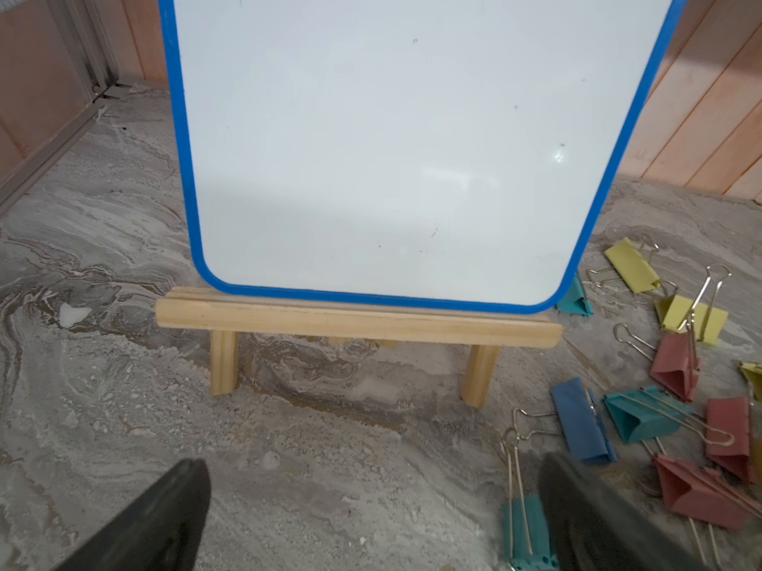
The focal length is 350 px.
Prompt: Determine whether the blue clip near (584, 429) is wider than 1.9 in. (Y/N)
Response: N.

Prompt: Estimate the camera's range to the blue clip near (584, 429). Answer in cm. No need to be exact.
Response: Looks like 25 cm.

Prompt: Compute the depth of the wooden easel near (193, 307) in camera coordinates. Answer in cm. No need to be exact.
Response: It's about 18 cm away.

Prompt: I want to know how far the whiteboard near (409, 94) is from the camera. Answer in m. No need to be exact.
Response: Depth: 0.15 m.

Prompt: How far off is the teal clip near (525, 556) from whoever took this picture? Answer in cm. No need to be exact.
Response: Roughly 19 cm from the viewpoint.

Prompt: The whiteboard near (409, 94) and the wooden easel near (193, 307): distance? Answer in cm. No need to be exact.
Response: I get 14 cm.

